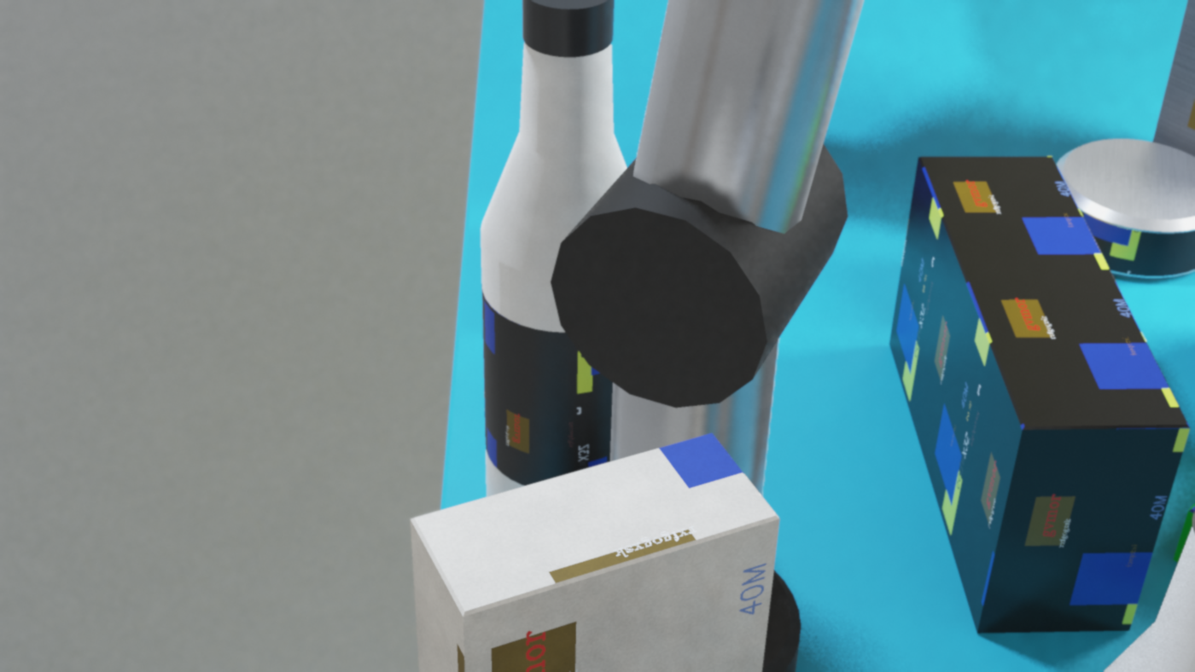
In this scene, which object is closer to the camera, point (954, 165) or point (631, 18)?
point (954, 165)

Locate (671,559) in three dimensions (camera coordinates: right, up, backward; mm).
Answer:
(19, -56, -427)

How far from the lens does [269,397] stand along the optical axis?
218.0 cm

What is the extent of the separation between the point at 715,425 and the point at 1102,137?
1.680 ft

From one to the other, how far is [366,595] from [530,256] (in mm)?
1378

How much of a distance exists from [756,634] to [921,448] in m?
0.284

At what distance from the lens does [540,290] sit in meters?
0.586

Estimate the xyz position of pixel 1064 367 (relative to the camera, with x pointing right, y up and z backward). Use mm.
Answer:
(167, -11, -608)

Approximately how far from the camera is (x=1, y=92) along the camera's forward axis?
9.206ft

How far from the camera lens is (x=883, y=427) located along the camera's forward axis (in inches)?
29.06

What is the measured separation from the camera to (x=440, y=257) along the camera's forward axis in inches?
96.25

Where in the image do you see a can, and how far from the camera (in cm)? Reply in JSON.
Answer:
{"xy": [1136, 205], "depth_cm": 82.3}

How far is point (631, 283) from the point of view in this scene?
481 mm

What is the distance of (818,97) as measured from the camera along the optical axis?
17.84 inches

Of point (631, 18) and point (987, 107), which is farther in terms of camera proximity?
point (631, 18)

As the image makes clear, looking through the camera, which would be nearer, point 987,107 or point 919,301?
point 919,301

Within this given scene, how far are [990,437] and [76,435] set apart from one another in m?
1.690

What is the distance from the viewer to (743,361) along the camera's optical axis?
0.479m
